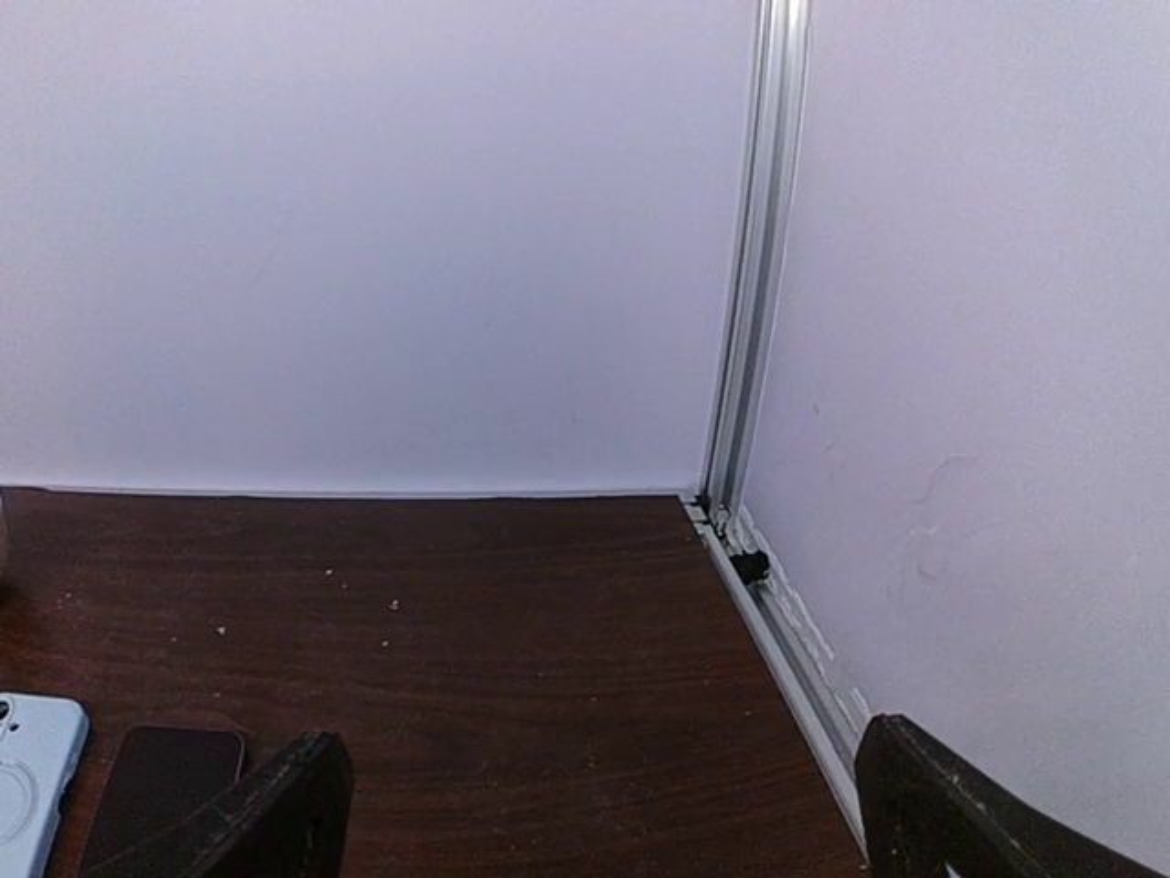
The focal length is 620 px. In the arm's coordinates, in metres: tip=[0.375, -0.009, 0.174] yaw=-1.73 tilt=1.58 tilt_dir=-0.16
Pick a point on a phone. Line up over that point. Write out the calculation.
Phone: at (169, 769)
Spot straight below the gripper: below the picture
Offset right in the picture ~ -0.197 m
Offset up in the picture ~ 0.074 m
Picture right, in the arm's axes = (cos(yaw), sin(yaw)) = (cos(-1.73), sin(-1.73)) = (-0.159, -0.987)
Picture up, in the arm's axes = (-sin(yaw), cos(yaw)) = (0.987, -0.159)
Move = offset right * picture right + offset up * picture up = -0.197 * (-0.159, -0.987) + 0.074 * (0.987, -0.159) = (0.104, 0.183) m
New position = tip + move = (0.375, -0.009) + (0.104, 0.183) = (0.479, 0.174) m
Distance to move = sqrt(0.104**2 + 0.183**2) = 0.210 m
Lined up before the move (within 0.02 m)? 0.210 >= 0.02, so no
